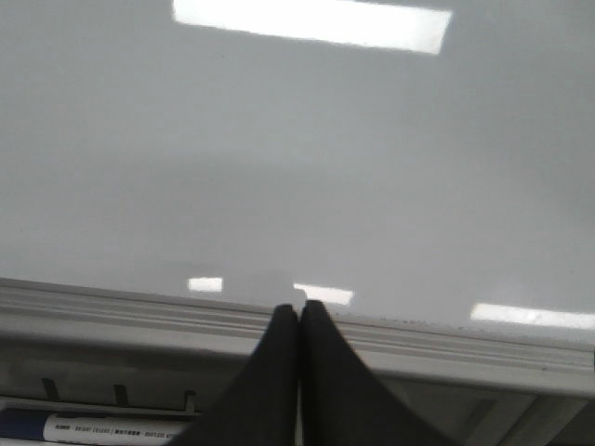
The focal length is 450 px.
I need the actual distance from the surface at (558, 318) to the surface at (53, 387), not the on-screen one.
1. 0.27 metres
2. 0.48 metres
1
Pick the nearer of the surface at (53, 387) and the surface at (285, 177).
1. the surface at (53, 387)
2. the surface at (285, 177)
2
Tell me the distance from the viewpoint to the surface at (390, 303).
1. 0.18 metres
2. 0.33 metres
1
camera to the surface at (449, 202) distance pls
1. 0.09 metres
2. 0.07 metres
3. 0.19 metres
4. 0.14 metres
3
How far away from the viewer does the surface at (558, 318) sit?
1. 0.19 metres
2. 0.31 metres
1
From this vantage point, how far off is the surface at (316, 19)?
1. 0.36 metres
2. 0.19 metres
2
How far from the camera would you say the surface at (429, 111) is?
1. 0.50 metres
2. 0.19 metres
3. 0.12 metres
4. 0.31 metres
2
